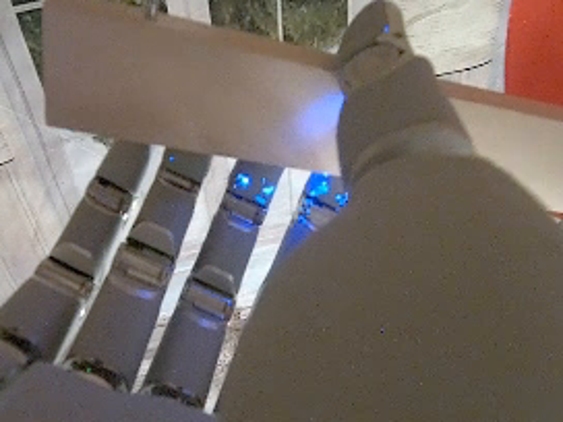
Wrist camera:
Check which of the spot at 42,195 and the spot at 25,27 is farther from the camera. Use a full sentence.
Of the spot at 42,195 and the spot at 25,27, the one with the larger depth is the spot at 42,195.

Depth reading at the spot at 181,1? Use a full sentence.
The distance between the lens and the spot at 181,1 is 19.5 inches.

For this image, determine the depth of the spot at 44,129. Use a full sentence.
The spot at 44,129 has a depth from the camera of 20.4 inches.

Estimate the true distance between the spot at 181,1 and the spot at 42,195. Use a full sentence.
In the real scene, the spot at 181,1 and the spot at 42,195 are separated by 10.6 inches, point to point.

